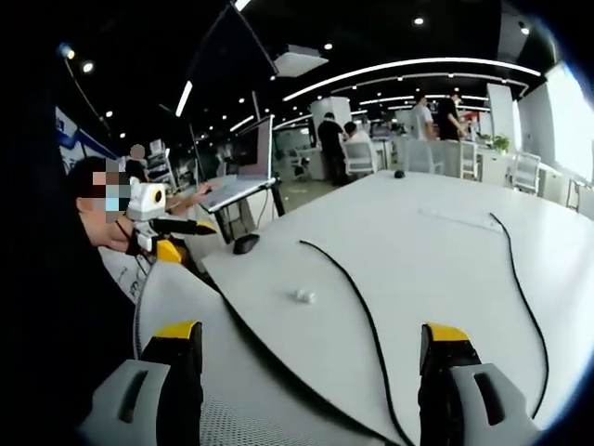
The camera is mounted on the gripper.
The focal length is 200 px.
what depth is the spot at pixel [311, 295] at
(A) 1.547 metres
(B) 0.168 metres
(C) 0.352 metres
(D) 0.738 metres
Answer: (C)
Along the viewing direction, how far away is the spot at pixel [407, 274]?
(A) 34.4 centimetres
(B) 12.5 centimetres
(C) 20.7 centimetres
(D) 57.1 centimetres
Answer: (A)
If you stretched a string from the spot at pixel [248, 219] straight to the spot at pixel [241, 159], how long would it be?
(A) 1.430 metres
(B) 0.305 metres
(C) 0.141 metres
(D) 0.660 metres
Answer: (A)
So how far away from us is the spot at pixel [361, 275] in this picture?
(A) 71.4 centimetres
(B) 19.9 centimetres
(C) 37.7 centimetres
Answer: (C)
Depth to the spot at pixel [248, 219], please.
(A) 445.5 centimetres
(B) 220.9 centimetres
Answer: (B)
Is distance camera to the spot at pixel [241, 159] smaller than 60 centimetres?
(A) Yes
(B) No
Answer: (B)
